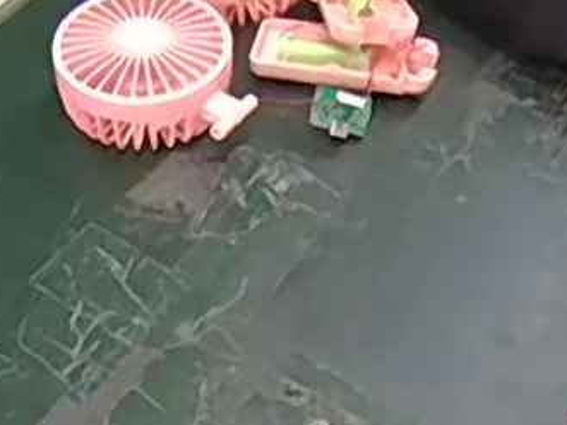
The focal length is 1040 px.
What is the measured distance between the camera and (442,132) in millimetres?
544

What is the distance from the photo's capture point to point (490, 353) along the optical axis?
0.45m

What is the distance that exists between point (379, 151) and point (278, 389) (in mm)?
151

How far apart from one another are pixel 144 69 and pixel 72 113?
0.144 feet

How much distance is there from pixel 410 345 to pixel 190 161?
0.15 meters

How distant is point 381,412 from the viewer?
43.3cm

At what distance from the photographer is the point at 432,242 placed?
1.624 ft

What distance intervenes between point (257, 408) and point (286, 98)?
180mm

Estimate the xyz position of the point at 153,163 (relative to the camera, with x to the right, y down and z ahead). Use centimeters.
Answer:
(-6.5, -2.4, 51.8)

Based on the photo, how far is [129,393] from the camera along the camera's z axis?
0.43 m

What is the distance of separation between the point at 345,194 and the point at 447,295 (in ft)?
0.24

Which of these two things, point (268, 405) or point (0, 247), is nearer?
point (268, 405)

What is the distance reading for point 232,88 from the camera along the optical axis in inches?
20.49

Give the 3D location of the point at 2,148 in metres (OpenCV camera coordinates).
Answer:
(-0.143, -0.033, 0.522)

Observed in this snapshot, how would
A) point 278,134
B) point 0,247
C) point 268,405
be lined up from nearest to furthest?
point 268,405 < point 0,247 < point 278,134

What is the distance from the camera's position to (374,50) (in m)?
0.55

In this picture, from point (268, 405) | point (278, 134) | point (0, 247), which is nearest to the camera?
point (268, 405)

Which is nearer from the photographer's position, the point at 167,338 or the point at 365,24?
the point at 167,338

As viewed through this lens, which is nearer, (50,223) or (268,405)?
(268,405)

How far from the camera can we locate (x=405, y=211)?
50.6cm

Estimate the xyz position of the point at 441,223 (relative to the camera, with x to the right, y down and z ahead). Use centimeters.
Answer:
(7.4, 0.6, 50.3)

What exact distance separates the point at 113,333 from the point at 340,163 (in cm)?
14.7

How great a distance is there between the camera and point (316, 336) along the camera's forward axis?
1.484ft
